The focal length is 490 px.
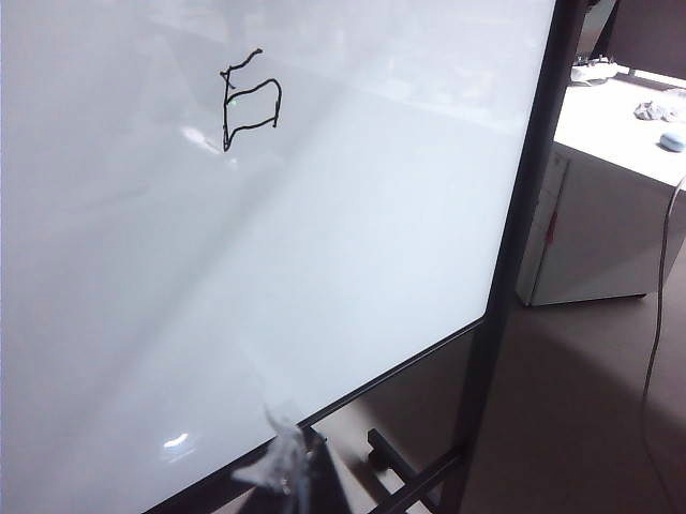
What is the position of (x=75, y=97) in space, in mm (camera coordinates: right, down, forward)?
(-157, -91, 278)

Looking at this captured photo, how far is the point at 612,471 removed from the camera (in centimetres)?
124.6

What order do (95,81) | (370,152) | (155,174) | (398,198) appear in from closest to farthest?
(95,81) → (155,174) → (370,152) → (398,198)

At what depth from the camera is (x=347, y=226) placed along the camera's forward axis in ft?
1.509

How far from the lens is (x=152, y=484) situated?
1.513 feet

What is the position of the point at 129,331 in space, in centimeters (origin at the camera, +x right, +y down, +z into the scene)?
(-16.9, 5.5, 37.0)

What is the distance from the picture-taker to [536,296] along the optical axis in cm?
176.2

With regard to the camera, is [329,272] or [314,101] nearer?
[314,101]

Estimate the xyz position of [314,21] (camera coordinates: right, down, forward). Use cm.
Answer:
(-2.6, -16.7, 34.5)

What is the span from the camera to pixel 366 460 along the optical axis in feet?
4.193

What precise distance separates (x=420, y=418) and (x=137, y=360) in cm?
112.7

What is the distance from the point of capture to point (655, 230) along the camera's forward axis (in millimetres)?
1674

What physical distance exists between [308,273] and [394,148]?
142 millimetres

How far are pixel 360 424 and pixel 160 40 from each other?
4.092 feet

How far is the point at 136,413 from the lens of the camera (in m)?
0.411

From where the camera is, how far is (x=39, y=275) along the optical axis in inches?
12.28

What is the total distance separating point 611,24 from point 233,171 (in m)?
1.739

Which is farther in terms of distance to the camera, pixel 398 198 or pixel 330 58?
pixel 398 198

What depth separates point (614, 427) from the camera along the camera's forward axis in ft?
4.466

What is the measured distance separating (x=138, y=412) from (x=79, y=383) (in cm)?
6.4

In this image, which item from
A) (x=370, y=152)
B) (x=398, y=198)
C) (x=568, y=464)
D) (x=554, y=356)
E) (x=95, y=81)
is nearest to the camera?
(x=95, y=81)

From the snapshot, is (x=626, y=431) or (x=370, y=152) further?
(x=626, y=431)

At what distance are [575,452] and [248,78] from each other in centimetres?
133.0
